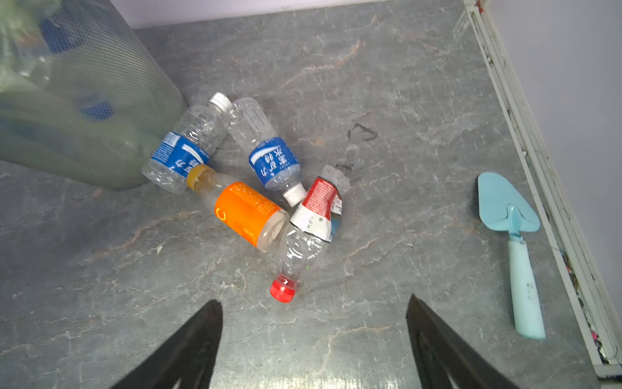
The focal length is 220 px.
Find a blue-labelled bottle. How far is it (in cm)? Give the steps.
Position in the image: (273, 161)
Edges: (249, 163), (283, 141)
Size in pixels = sqrt((283 - 249)^2 + (163 - 141)^2) = 40 px
Actual size ≈ 5.6 cm
Distance = focal length * actual size / size in pixels = 220 * 5.6 / 40 = 30.8 cm
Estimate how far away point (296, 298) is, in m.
0.297
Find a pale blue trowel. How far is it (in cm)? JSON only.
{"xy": [506, 214], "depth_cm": 28.3}
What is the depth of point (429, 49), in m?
0.410
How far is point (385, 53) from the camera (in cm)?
41.4
